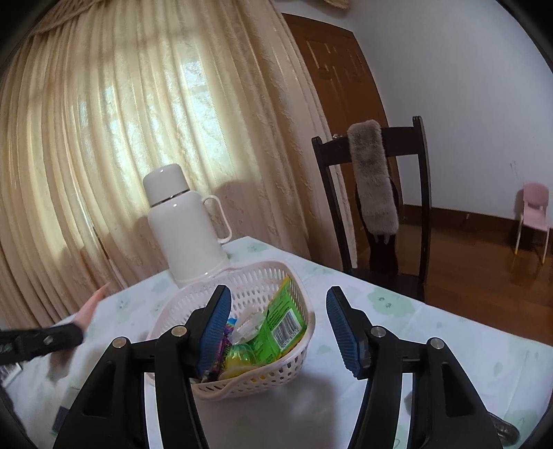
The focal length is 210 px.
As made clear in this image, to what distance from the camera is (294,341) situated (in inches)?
6.02

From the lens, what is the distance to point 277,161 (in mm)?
1043

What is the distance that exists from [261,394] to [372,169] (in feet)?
2.04

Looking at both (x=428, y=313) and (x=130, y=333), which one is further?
(x=130, y=333)

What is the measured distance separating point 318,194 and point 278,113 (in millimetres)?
506

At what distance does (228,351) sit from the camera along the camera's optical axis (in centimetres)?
17.0

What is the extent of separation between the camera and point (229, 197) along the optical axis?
100.9 cm

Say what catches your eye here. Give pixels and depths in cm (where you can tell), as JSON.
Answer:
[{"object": "tablecloth", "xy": [432, 332], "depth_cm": 15.3}, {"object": "chair", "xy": [423, 193], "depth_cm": 51.2}, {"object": "fluffy grey cover", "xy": [372, 176], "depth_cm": 58.3}, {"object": "curtain", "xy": [104, 138]}, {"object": "basket", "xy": [304, 340], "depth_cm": 12.5}]

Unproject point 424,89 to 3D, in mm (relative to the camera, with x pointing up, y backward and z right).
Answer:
(1253, -1180, 1276)

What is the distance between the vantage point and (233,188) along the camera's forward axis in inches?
39.99

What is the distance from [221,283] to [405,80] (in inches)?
84.99

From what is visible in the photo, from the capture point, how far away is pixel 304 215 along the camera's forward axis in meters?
1.25

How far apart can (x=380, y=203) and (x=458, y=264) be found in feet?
3.80

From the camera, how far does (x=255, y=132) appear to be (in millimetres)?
972

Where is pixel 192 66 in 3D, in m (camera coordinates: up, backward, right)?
(0.827, -0.745, -0.419)

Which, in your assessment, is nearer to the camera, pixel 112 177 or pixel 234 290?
pixel 234 290

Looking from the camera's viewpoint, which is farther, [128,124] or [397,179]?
[397,179]

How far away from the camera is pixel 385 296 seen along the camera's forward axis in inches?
9.02
